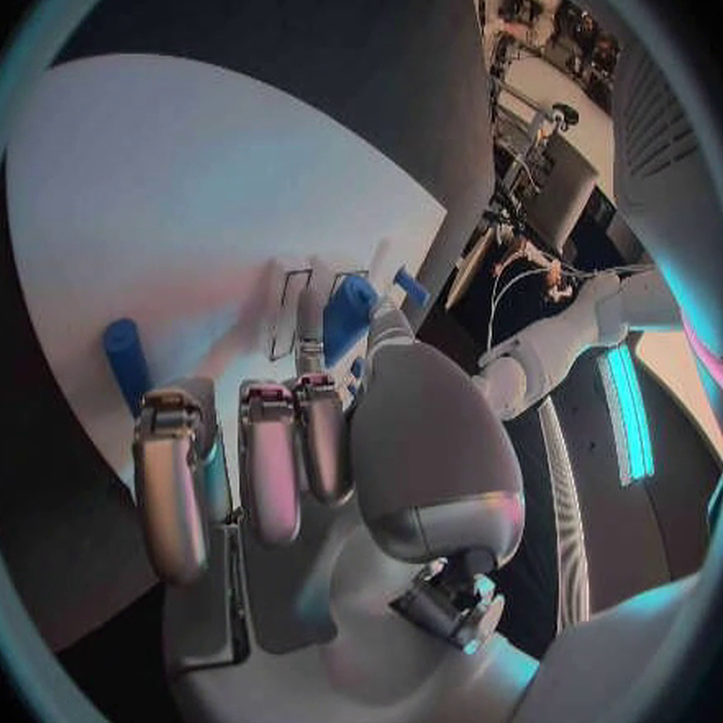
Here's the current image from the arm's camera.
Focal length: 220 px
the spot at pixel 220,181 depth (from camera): 6 centimetres
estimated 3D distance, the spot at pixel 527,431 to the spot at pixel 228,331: 291 centimetres
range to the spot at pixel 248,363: 14 centimetres
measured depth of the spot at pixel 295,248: 11 centimetres
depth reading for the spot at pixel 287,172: 8 centimetres
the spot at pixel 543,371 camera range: 31 centimetres
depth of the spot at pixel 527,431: 212 centimetres
